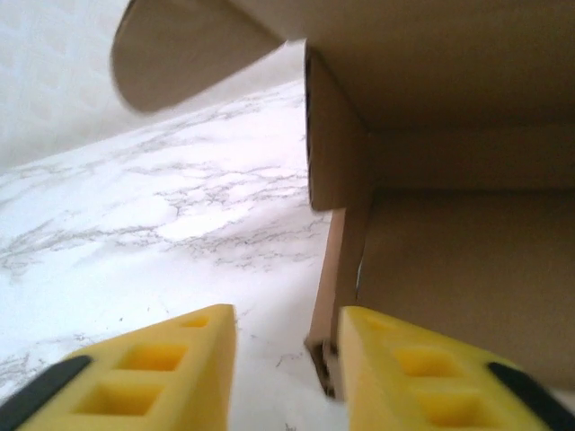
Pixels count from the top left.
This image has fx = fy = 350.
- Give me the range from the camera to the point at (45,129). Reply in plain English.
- It's roughly 47.8cm from the lens.
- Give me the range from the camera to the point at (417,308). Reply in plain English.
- It's roughly 18.2cm from the lens.
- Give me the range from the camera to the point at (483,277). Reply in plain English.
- It's roughly 18.7cm from the lens.
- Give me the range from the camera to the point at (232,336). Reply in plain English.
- It's roughly 9.3cm from the lens.
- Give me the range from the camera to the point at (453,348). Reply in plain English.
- It's roughly 6.8cm from the lens.
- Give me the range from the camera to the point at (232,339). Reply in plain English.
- It's roughly 9.4cm from the lens.
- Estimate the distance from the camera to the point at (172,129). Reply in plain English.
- It's 45.1cm away.
